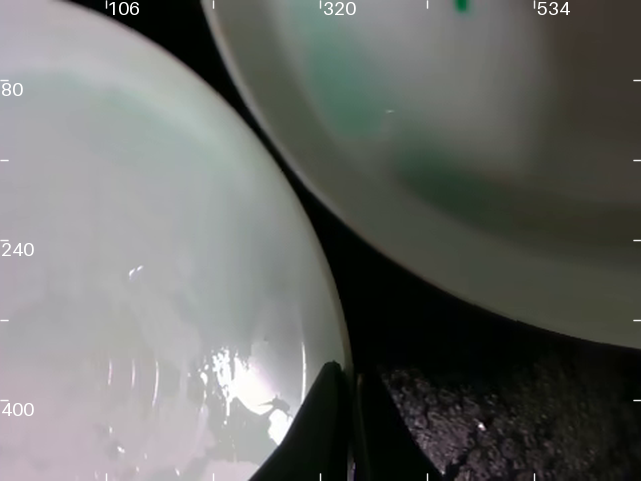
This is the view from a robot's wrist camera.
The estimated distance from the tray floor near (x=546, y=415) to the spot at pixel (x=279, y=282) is 71 millimetres.
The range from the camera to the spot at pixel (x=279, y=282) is 110 millimetres.
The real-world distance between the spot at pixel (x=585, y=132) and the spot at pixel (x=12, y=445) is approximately 180 millimetres.
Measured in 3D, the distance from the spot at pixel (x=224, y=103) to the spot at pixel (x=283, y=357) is 66 millimetres.
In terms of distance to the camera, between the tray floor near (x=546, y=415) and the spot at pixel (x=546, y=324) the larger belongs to the tray floor near (x=546, y=415).
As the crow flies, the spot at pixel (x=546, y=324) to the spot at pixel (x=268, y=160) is 71 millimetres.
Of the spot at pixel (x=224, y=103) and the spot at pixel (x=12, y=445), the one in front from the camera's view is the spot at pixel (x=224, y=103).
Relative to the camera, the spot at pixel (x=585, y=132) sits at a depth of 88 millimetres.
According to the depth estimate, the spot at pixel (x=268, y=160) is 107 millimetres from the camera.
